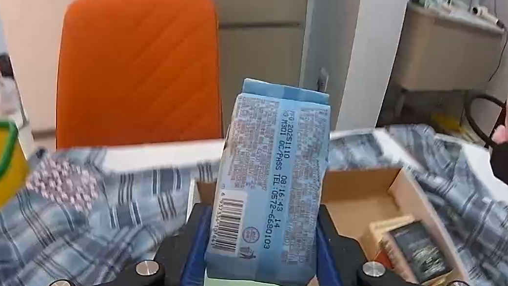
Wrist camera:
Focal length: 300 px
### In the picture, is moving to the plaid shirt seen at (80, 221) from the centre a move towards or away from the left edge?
towards

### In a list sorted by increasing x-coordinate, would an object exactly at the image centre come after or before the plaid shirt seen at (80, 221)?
after

